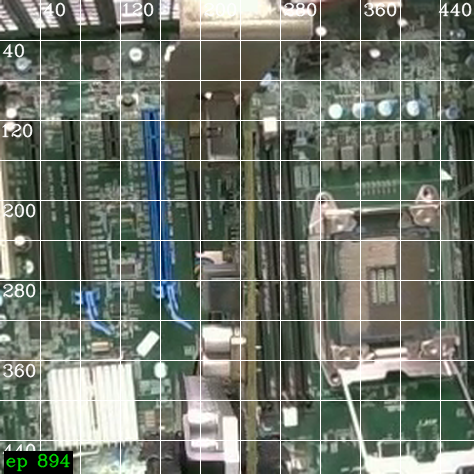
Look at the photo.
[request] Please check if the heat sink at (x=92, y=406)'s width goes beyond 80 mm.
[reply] No
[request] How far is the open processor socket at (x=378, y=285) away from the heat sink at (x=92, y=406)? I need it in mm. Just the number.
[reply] 163
